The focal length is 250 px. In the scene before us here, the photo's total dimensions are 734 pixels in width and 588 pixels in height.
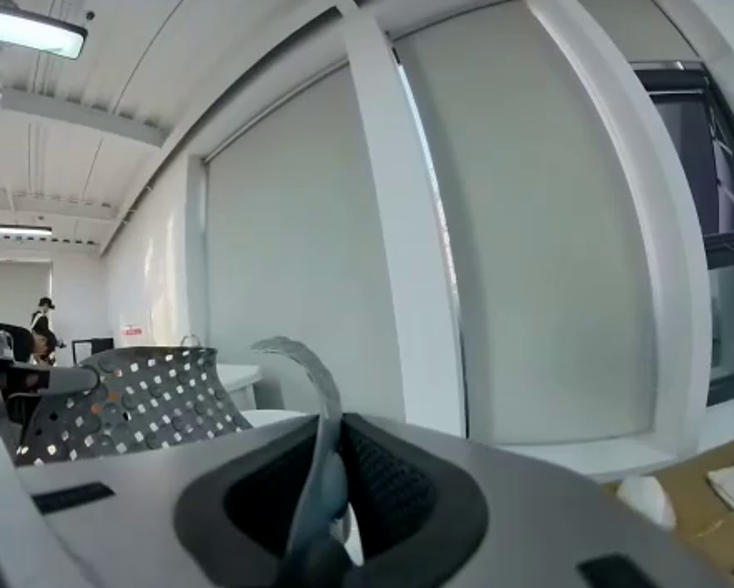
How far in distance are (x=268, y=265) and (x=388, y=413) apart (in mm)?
1070

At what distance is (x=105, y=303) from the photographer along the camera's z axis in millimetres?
3288

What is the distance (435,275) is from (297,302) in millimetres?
786

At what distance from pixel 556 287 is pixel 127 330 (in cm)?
324.8

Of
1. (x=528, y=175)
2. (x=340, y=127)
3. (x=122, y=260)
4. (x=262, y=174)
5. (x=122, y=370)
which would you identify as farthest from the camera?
(x=122, y=260)

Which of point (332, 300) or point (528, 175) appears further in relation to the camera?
point (332, 300)

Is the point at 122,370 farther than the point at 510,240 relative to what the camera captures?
No

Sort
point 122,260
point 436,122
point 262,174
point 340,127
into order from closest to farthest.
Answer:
point 436,122 → point 340,127 → point 262,174 → point 122,260

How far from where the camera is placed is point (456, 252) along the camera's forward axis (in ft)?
3.31

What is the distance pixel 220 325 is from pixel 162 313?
0.81m

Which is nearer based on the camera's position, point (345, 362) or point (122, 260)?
point (345, 362)

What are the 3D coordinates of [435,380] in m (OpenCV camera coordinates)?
(0.253, 0.316, 0.894)

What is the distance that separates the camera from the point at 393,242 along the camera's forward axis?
97.6cm

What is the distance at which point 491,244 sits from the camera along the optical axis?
3.118 feet

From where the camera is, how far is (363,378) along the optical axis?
46.32 inches

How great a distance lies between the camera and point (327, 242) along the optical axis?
4.160 ft

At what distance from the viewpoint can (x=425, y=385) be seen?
0.91 metres

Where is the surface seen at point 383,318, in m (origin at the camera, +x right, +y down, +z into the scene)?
(0.076, 0.113, 1.135)

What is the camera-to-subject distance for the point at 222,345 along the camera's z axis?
5.510ft

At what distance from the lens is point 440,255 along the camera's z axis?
0.90 m

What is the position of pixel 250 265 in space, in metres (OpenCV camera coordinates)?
(-0.763, -0.186, 1.534)

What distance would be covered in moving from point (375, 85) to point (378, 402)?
1.51 m

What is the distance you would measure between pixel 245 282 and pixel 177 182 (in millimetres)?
1322
